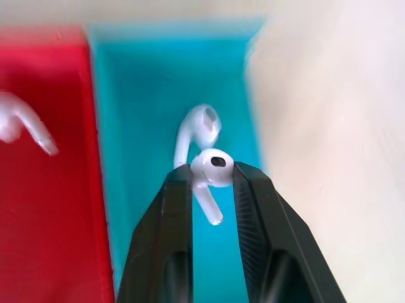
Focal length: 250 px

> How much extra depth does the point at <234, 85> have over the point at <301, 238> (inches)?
4.2 in
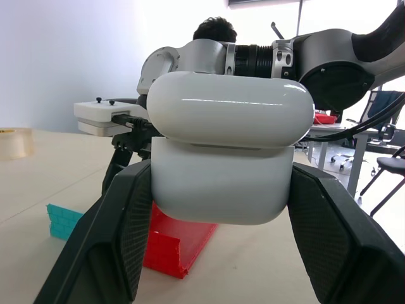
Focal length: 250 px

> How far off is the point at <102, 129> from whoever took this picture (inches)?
8.5 in
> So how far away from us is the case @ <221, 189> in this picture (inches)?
3.3 in
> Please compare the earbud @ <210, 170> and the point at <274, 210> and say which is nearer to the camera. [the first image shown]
The point at <274, 210>
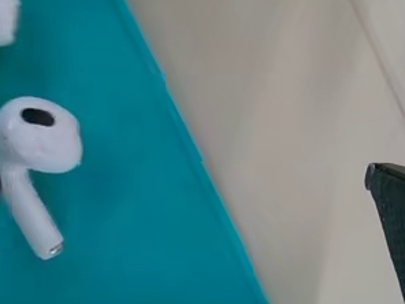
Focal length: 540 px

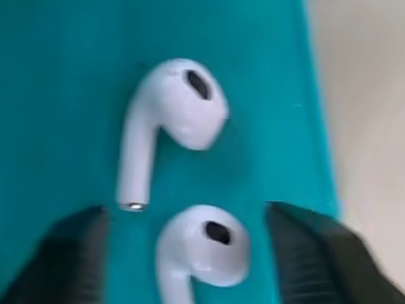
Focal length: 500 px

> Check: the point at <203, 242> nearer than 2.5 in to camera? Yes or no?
No
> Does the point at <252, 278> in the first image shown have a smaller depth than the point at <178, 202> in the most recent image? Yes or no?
Yes
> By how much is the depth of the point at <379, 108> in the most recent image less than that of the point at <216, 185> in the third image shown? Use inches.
2.2 in
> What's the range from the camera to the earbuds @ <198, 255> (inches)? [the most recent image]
4.2 in
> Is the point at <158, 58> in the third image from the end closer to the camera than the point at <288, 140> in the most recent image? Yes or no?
No
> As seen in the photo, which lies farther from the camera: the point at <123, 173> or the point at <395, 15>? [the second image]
The point at <395, 15>
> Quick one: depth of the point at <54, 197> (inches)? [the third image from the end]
15.4 in
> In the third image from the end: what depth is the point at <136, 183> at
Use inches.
3.0 in
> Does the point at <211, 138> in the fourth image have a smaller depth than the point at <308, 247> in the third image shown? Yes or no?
Yes
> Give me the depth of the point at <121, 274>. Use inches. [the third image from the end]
2.5 in
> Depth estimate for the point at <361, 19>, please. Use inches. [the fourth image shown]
5.0 in
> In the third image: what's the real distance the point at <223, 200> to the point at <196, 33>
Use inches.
2.2 in
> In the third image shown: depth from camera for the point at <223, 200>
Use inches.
7.3 in
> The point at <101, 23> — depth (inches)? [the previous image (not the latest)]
6.7 in
